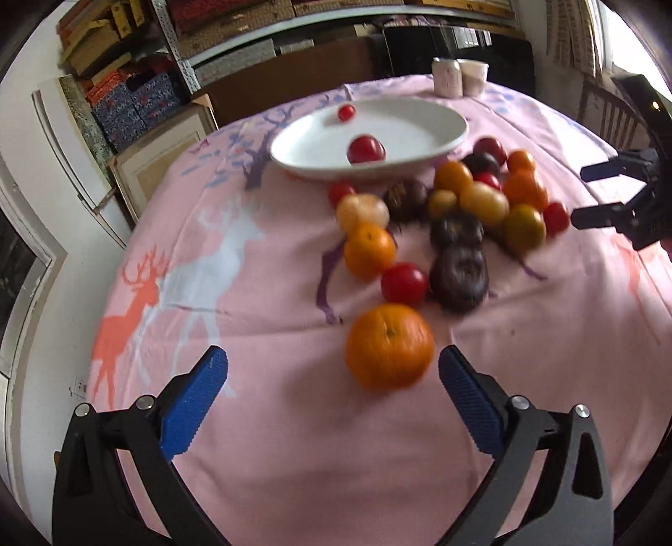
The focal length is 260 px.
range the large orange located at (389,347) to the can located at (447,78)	0.551 metres
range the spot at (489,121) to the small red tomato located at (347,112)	0.242 metres
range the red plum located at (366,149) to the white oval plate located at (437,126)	0.151 metres
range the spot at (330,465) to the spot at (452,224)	0.176 metres
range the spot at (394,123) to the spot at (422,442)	0.389 metres
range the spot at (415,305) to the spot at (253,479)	0.146 metres
